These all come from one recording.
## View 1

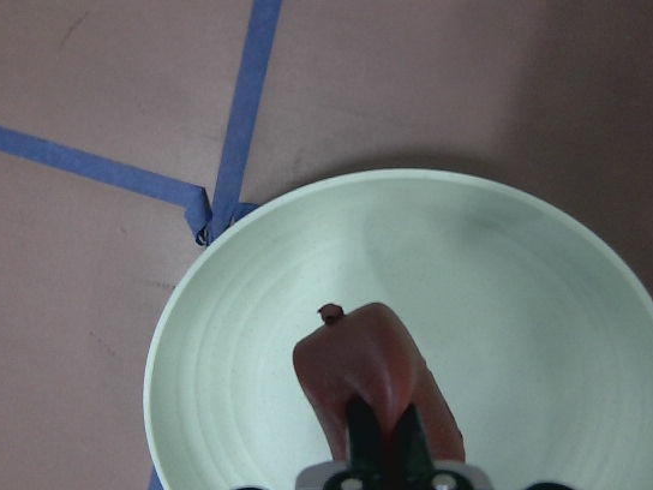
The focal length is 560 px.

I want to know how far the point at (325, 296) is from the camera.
The point at (325, 296) sits about 220 mm away.
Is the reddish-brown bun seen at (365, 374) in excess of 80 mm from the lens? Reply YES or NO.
YES
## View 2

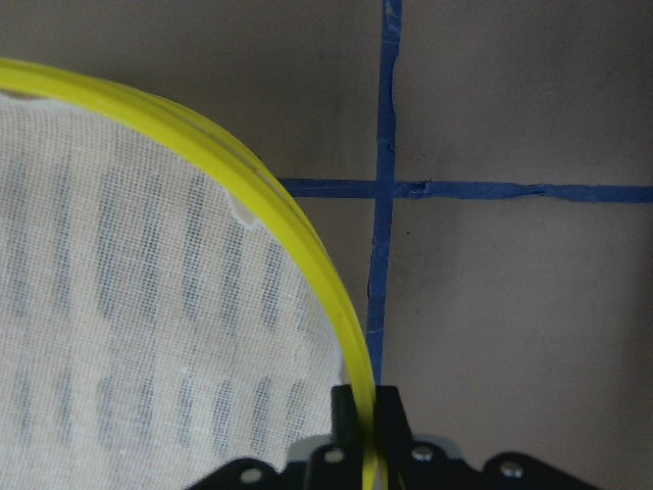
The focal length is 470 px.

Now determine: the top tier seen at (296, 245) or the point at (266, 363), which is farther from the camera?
I think the point at (266, 363).
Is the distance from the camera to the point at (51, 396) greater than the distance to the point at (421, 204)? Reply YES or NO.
NO
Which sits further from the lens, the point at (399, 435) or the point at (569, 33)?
Probably the point at (569, 33).
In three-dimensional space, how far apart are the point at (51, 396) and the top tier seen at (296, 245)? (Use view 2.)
Around 130 mm, point to point.
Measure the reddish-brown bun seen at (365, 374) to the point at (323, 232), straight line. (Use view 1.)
Roughly 71 mm in a straight line.
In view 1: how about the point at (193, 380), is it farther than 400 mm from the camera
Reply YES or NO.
NO
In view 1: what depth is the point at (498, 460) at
230 mm from the camera.
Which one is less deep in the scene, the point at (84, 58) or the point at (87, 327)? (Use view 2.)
The point at (87, 327) is the nearer one.
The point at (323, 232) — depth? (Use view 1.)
209 mm, roughly.
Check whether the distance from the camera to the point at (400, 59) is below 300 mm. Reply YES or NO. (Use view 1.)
YES
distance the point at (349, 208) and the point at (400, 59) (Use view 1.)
About 56 mm.
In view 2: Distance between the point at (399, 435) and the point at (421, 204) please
Approximately 161 mm.
